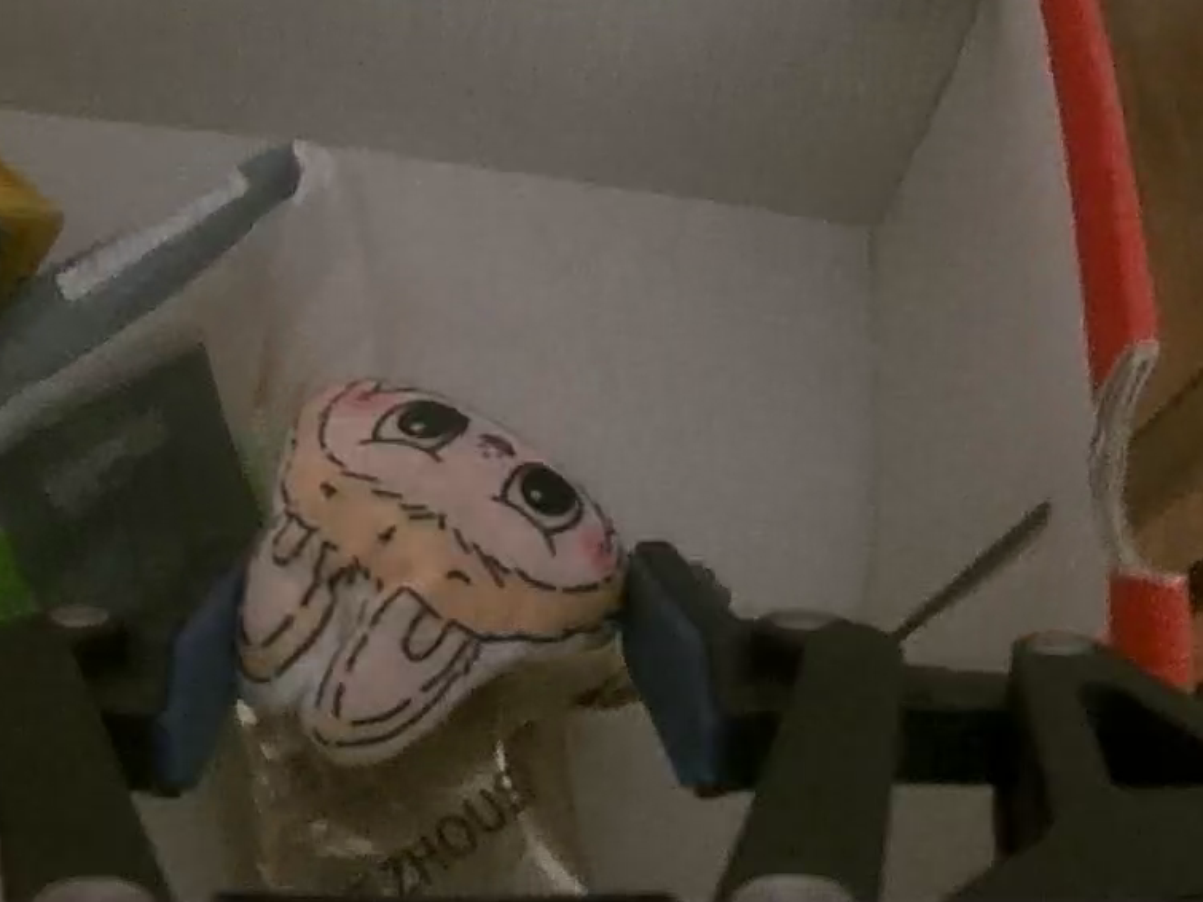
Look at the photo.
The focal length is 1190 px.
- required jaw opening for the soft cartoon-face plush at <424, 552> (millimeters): 43
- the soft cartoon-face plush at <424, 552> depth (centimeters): 13
